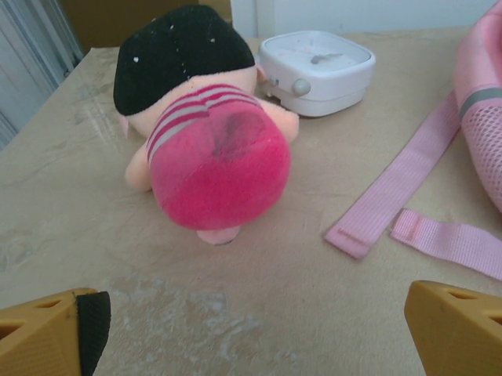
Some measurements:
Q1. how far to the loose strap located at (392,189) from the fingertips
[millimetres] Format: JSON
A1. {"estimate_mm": 152}

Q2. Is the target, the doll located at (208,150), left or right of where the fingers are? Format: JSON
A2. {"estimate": "left"}

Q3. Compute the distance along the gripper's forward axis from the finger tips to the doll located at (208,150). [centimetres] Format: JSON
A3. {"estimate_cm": 7.7}

